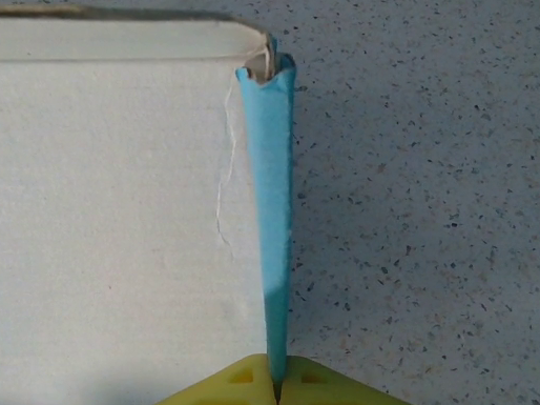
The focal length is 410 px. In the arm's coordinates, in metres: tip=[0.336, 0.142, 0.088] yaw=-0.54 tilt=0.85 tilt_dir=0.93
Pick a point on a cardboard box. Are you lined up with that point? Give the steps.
Cardboard box: at (115, 143)
Spot straight below the gripper: (259, 386)
Gap right in the image ≈ -0.038 m
Gap up in the image ≈ 0.050 m
Image right, in the arm's axes = (cos(yaw), sin(yaw)) = (cos(-0.54), sin(-0.54)) = (0.858, -0.514)
Image up, in the arm's axes = (-sin(yaw), cos(yaw)) = (0.514, 0.858)
Move = gap right × image right + gap up × image up = -0.038 × (0.858, -0.514) + 0.050 × (0.514, 0.858) = (-0.007, 0.062) m
New position = tip + move = (0.336, 0.142) + (-0.007, 0.062) = (0.329, 0.204) m
Distance to move = √((-0.007)² + 0.062²) = 0.062 m
Lined up (within 0.02 m)? 0.062 ≥ 0.02, so no
